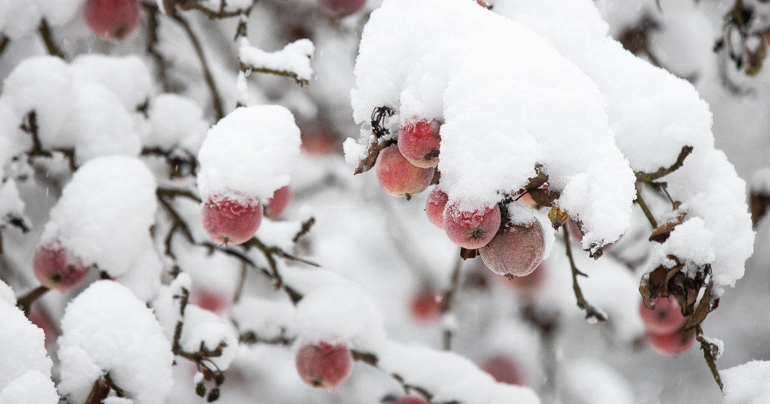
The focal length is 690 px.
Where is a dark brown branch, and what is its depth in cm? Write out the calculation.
Pixel: (203, 65)
Edge pixels: (177, 12), (223, 116)
Size in pixels = sqrt((223 - 177)^2 + (116 - 12)^2) = 114 px
Actual size: about 9.6 cm
Distance from the camera = focal length * actual size / size in pixels = 690 * 9.6 / 114 = 58.1 cm
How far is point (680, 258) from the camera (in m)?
0.412
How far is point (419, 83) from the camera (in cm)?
37.8
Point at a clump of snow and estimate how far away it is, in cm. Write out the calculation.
Pixel: (105, 213)
Edge pixels: (81, 258), (135, 159)
Size in pixels = sqrt((135 - 81)^2 + (258 - 159)^2) = 113 px
Actual size: about 8.1 cm
Distance from the camera = focal length * actual size / size in pixels = 690 * 8.1 / 113 = 49.5 cm
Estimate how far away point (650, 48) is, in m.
0.670
